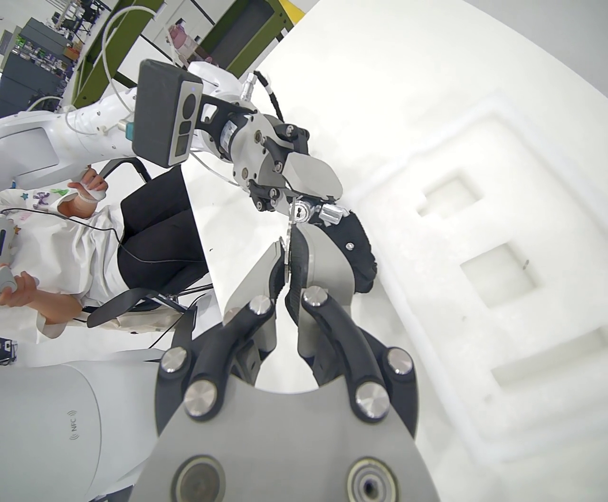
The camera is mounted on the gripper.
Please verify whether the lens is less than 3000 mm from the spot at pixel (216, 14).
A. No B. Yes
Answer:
B
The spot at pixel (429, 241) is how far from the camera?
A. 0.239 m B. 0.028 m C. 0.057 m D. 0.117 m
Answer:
A
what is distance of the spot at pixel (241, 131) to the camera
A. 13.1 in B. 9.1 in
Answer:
B
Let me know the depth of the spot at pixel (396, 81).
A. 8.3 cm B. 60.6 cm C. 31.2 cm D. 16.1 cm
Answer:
C
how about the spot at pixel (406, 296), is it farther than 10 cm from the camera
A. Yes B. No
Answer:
A
